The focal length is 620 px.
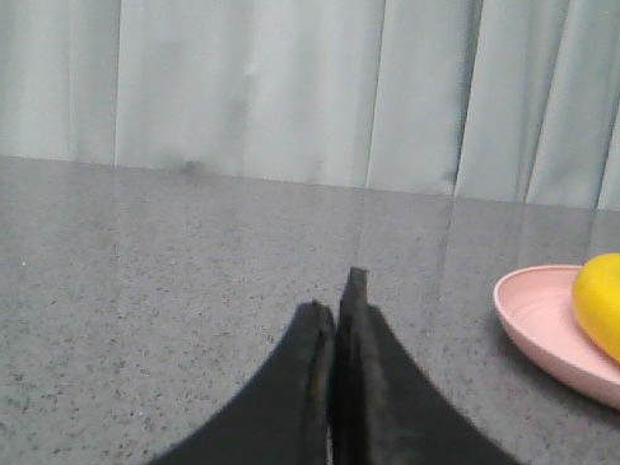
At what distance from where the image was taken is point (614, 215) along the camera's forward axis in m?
0.79

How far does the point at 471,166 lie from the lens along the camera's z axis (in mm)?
795

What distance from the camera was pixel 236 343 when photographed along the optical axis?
38.8 centimetres

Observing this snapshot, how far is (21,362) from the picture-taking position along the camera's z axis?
0.35 m

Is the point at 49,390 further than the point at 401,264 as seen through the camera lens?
No

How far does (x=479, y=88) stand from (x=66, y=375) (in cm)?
59.6

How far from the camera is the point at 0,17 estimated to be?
751mm

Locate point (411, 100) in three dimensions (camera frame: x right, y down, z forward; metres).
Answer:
(0.128, -0.166, 0.772)

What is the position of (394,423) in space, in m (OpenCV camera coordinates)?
(0.010, 0.024, 0.078)

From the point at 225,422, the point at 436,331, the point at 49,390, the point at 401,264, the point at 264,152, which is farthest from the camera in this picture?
the point at 264,152

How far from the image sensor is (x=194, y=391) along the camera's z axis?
335 millimetres

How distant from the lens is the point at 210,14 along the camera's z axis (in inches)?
29.38

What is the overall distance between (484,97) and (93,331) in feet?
1.84

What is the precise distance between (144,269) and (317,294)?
13.7 centimetres

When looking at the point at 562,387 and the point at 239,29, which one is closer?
the point at 562,387

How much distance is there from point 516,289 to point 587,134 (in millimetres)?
427

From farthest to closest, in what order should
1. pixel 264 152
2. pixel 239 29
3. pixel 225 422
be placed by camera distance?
1. pixel 264 152
2. pixel 239 29
3. pixel 225 422

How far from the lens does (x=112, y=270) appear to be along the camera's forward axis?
1.592 ft

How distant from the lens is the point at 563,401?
34.9 centimetres

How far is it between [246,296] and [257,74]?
395 millimetres

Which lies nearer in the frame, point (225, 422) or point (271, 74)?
point (225, 422)

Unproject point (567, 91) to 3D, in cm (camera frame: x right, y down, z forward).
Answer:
(32.3, -17.8, 76.5)

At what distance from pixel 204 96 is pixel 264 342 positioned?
0.47 m
